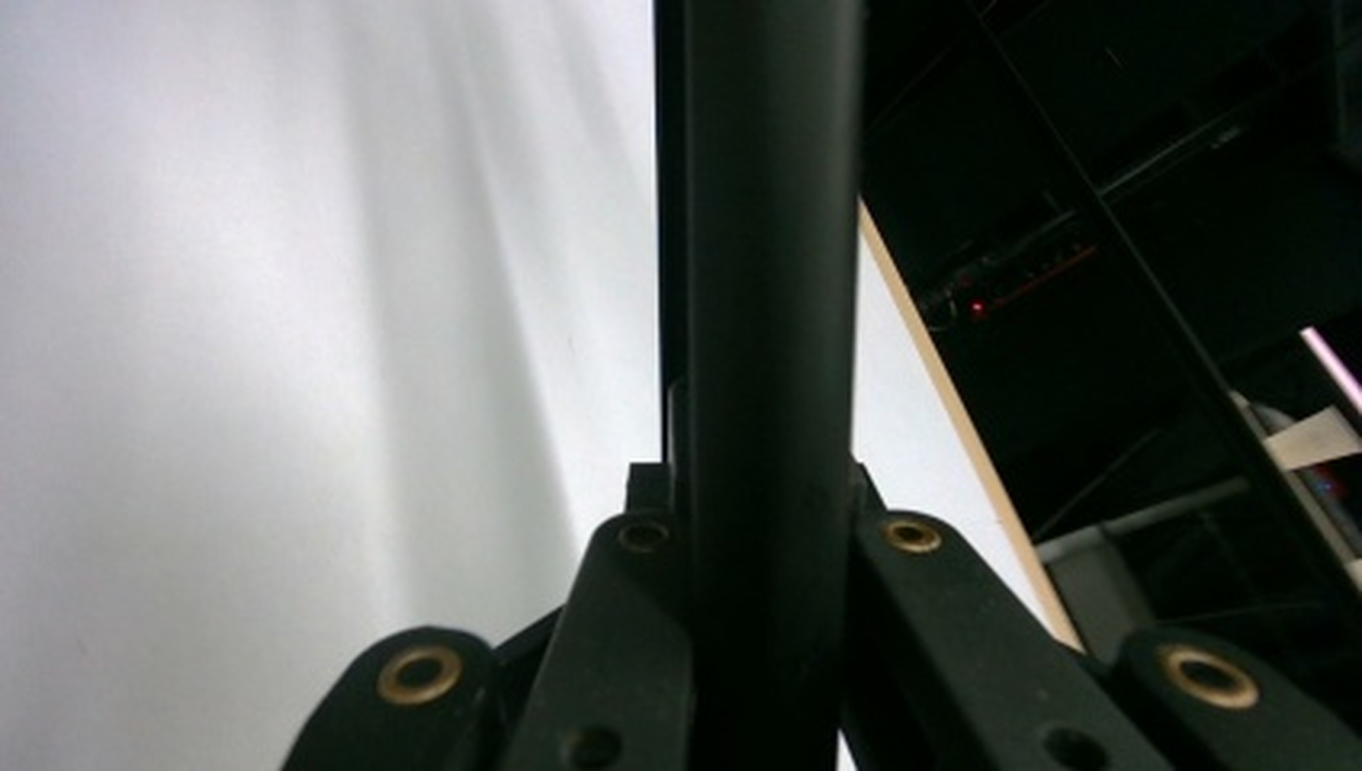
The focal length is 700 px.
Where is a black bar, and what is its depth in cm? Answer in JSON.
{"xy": [772, 49], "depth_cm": 4.8}
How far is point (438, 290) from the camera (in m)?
0.204
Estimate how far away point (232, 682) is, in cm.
12.5
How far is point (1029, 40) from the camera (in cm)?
147.6
